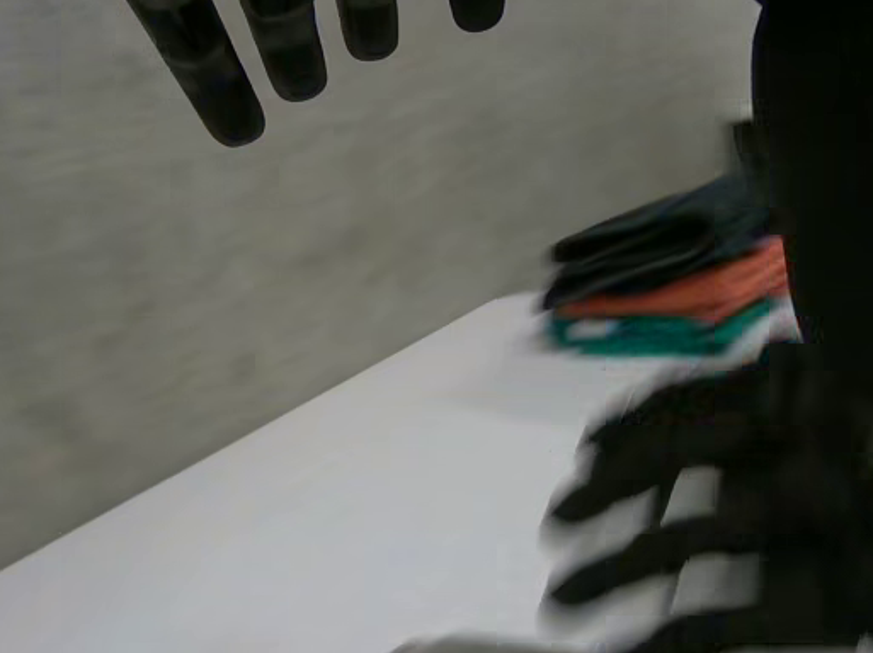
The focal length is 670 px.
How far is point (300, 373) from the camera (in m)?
0.791
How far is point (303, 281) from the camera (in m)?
0.792
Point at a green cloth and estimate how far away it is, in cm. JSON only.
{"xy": [645, 335], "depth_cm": 67.9}
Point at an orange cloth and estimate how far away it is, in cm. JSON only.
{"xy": [710, 296], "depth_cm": 62.8}
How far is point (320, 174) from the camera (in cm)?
80.9
